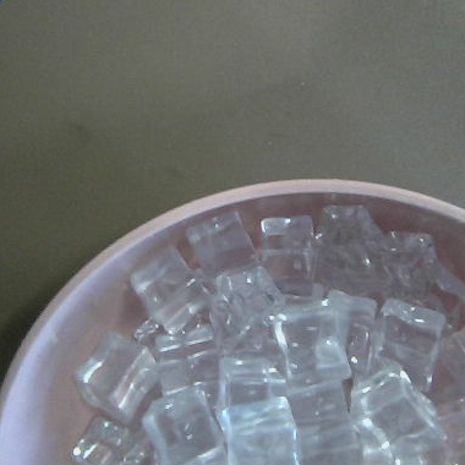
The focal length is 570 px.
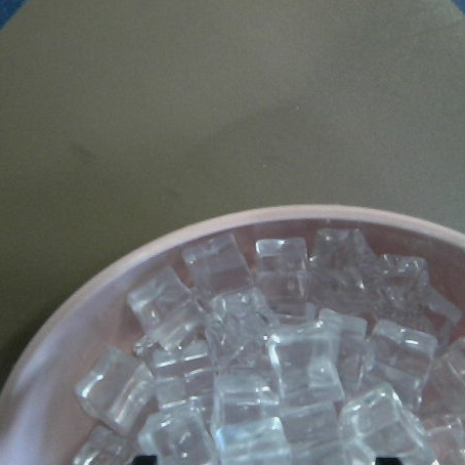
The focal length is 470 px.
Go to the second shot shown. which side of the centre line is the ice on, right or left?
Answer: left
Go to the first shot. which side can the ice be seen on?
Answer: left
